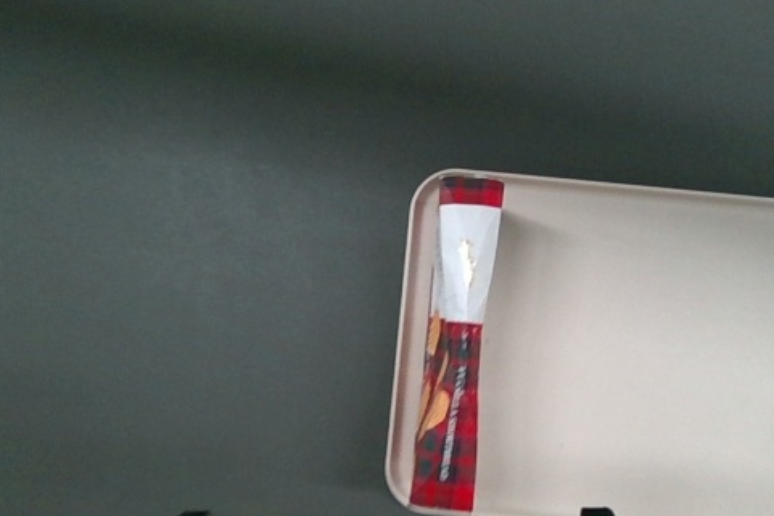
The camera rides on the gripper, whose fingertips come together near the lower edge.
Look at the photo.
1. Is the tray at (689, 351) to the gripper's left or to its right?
right
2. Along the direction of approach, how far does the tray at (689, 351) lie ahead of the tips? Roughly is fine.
I'd say 32 centimetres.
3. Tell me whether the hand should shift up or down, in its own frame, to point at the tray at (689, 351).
It's down.
